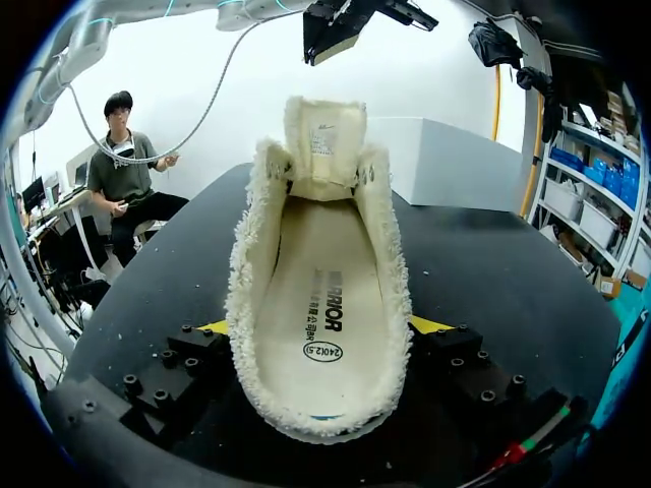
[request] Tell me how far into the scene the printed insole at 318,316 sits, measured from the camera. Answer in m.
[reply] I'd estimate 0.100 m.
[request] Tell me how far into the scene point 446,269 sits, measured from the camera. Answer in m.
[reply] I'd estimate 0.182 m.
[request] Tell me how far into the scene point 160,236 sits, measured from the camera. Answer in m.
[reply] I'd estimate 0.217 m.
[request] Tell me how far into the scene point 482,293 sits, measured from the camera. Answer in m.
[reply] I'd estimate 0.152 m.
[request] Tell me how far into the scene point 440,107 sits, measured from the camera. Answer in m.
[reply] I'd estimate 1.159 m.
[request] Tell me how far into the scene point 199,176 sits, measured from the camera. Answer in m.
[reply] I'd estimate 1.377 m.
